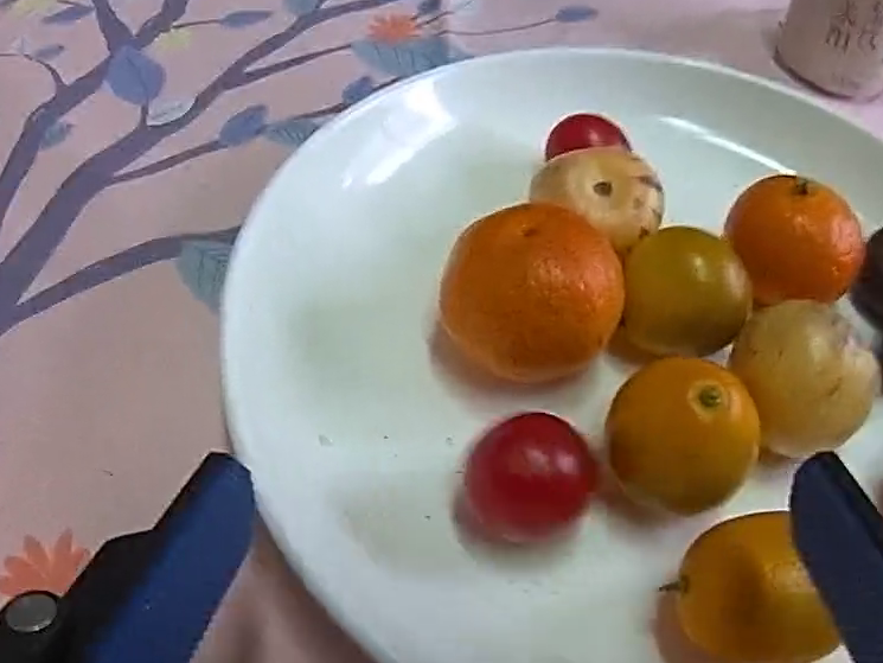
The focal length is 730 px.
**Question:** Suppose the orange seen at (533,286) gets carried past the big yellow fruit seen at (752,607) to its far side. Would it go right or left across the image?
(A) left
(B) right
**Answer:** B

**Question:** In a photo editor, should I drag the big yellow fruit seen at (752,607) left or right to bring it horizontally closer to the small red tomato seen at (528,469)?
(A) right
(B) left
**Answer:** B

